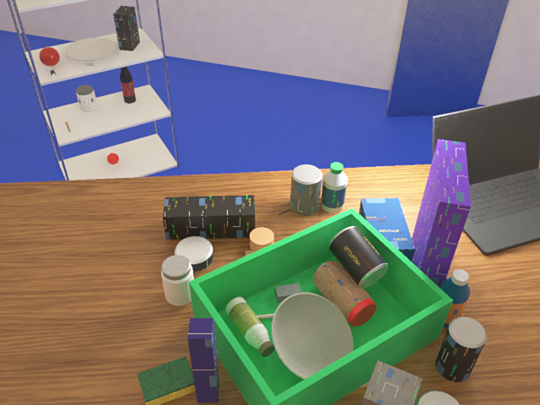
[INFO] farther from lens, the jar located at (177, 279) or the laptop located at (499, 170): the laptop
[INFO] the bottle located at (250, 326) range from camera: 107.1 centimetres
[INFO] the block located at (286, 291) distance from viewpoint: 116.4 centimetres
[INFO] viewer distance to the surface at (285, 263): 117.8 centimetres
